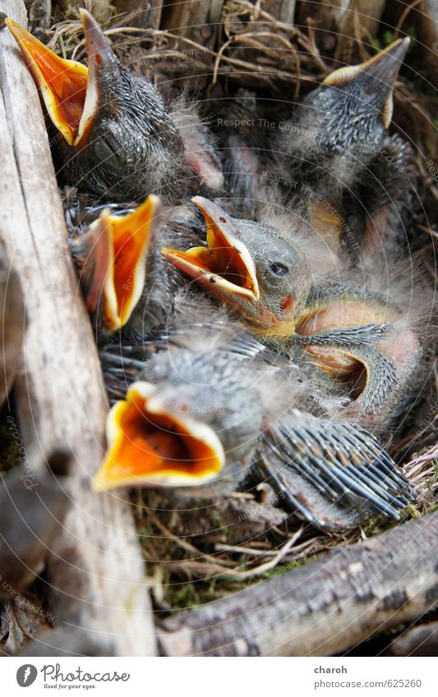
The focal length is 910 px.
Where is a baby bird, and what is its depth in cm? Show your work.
Pixel: (239, 432)
Edge pixels: (103, 373), (412, 491)
Span in the image = sqrt((412 - 103)^2 + (491 - 373)^2) = 331 px
Physical span: about 6.3 cm
Depth = focal length * physical span / span in the image = 910 * 6.3 / 331 = 17.3 cm
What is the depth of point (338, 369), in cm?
22.5
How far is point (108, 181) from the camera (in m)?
0.212
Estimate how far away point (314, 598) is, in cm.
16.2
